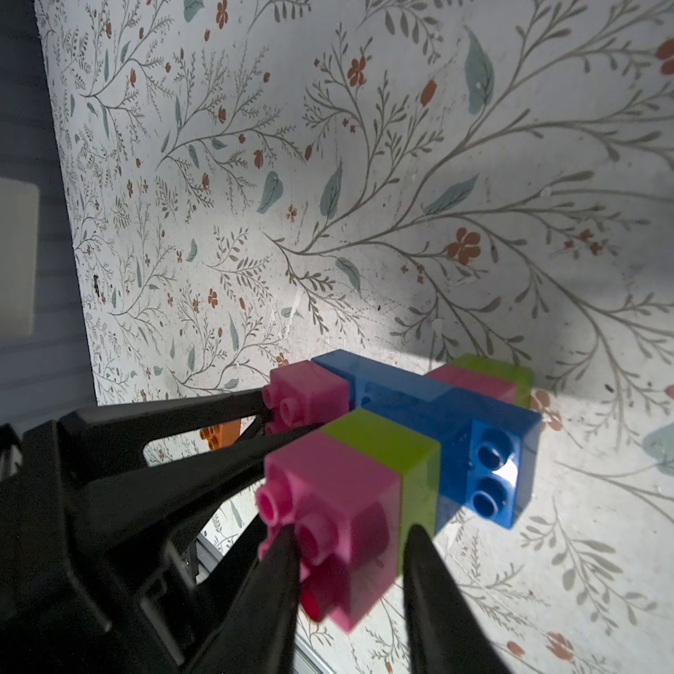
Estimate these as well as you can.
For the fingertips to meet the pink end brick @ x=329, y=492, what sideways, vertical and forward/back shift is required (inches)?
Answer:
0.3 inches left, 0.7 inches up and 0.0 inches back
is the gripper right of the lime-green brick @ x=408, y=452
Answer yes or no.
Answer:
no
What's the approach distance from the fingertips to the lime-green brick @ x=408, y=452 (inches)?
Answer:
0.6 inches
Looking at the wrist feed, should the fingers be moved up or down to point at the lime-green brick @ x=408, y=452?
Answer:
up
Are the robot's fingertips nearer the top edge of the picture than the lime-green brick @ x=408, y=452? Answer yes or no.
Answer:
no
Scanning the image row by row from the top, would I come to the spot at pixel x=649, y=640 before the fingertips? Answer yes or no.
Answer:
no
